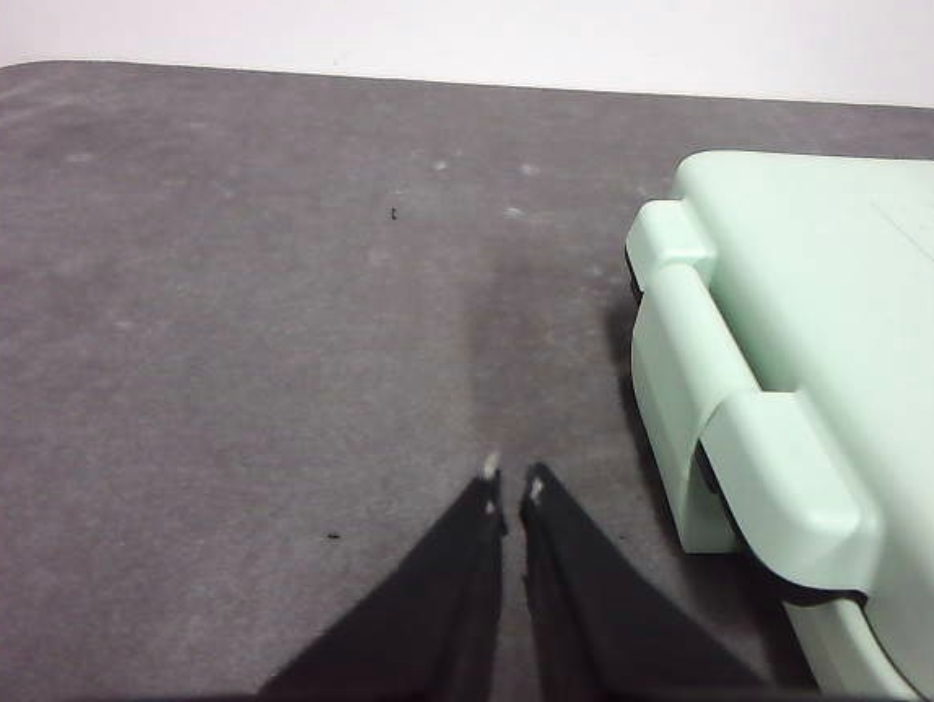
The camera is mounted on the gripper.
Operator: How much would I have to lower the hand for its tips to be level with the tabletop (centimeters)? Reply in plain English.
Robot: The tips are 11.4 cm up.
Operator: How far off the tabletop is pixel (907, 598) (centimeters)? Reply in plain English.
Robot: It's 6.9 cm up.
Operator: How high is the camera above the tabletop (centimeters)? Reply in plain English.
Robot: It's 20.7 cm up.
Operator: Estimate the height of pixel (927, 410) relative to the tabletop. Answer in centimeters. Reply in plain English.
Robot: Its height is 8.6 cm.
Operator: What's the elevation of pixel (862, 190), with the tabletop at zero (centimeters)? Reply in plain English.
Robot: It's 8.9 cm up.
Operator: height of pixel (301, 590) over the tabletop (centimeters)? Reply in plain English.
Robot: Its height is 0.0 cm.
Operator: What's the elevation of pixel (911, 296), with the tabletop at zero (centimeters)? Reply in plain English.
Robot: It's 8.9 cm up.
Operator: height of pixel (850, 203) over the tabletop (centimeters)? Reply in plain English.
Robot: It's 8.9 cm up.
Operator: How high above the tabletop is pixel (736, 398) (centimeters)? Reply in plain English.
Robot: Its height is 7.2 cm.
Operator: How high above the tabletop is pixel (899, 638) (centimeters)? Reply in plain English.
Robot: It's 5.9 cm up.
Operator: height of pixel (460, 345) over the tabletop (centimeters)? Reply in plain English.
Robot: Its height is 0.0 cm.
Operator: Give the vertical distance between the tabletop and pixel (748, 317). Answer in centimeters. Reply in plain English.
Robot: It's 7.5 cm up.
